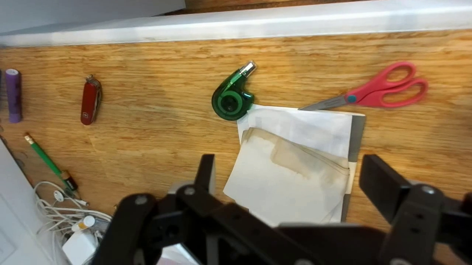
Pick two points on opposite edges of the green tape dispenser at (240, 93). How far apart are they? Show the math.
Physical span ≈ 4.7 cm
Edge pixels: (226, 78), (251, 105)
Span in the image = √((251 - 226)² + (105 - 78)²) = 37 px
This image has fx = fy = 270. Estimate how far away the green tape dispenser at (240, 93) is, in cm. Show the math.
Depth = focal length · physical span / span in the image = 270 · 4.7 / 37 = 34.3 cm
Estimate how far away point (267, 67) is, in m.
0.328
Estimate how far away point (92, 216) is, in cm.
60.5
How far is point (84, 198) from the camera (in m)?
0.603
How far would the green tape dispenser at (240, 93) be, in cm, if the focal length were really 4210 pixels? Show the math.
Depth = focal length · physical span / span in the image = 4210 · 4.7 / 37 = 534.8 cm
